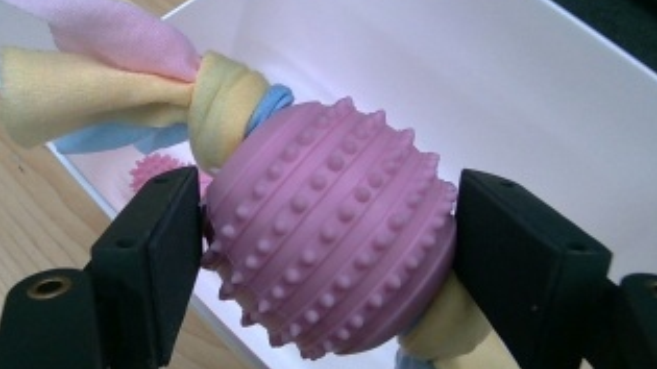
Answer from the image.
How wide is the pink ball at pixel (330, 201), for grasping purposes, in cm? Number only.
4.9
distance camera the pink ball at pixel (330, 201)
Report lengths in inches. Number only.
3.4
